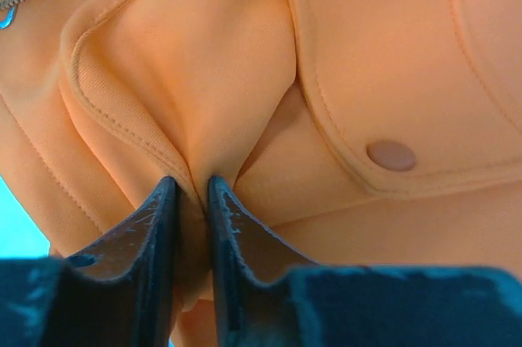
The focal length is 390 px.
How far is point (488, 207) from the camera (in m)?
0.15
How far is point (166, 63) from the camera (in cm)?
15.0
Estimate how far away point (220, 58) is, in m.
0.15
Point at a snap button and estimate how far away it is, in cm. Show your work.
Pixel: (392, 155)
Opposite edges: (370, 144), (414, 166)
Size in the image = sqrt((414 - 370)^2 + (166 - 144)^2) = 49 px
Physical size: about 1.9 cm
Depth = focal length * physical size / size in the image = 390 * 1.9 / 49 = 15.1 cm
